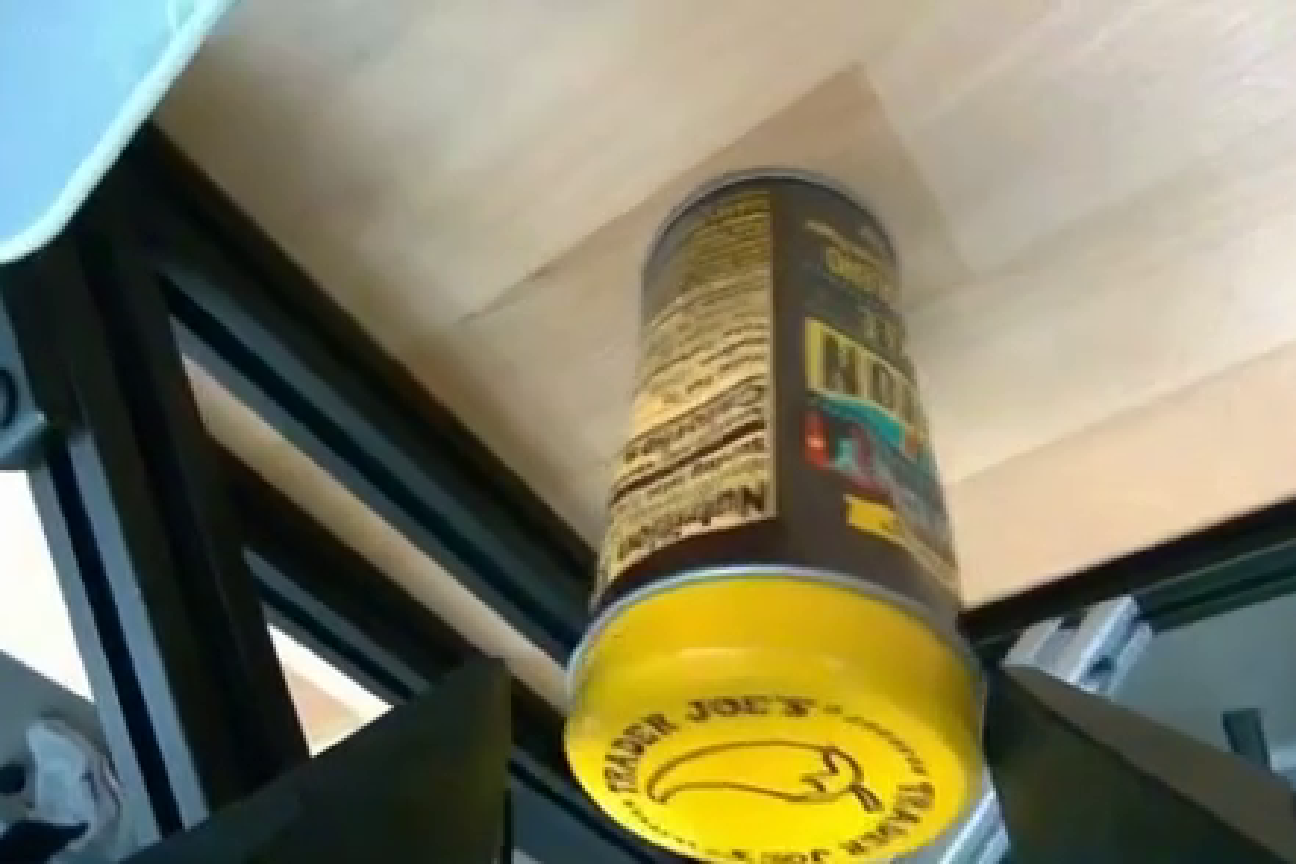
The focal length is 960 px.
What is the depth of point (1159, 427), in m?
0.205
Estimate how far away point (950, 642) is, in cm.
10.9
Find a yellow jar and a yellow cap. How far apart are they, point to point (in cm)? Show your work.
Yellow jar: pixel (774, 504), depth ≈ 11.4 cm
Yellow cap: pixel (777, 747), depth ≈ 10.9 cm
Gap across the image ≈ 2.8 cm
Depth gap = 11.4 - 10.9 = 0.5 cm
Distance = √(gap across the image² + depth gap²) = √(2.8² + 0.5²) = 2.8 cm
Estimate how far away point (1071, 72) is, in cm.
15.5
